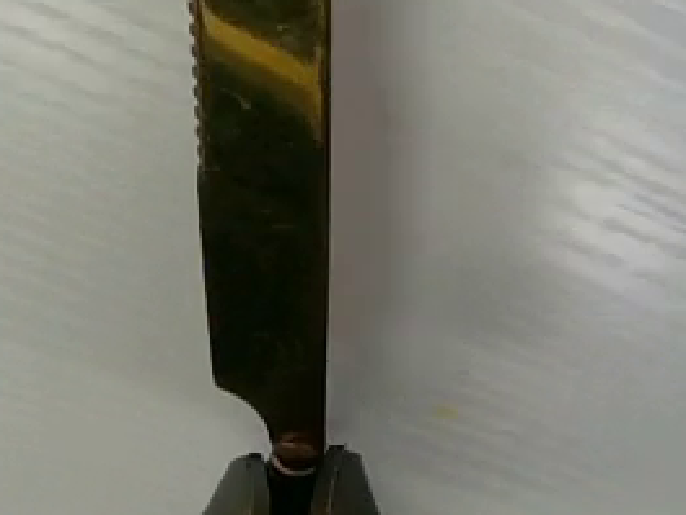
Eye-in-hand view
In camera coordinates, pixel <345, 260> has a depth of 0.144 meters.
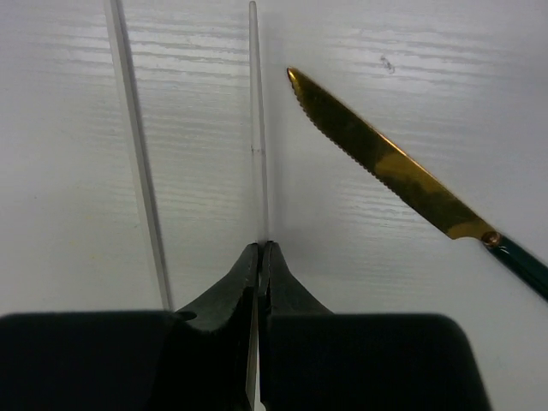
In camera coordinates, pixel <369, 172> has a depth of 0.149 meters.
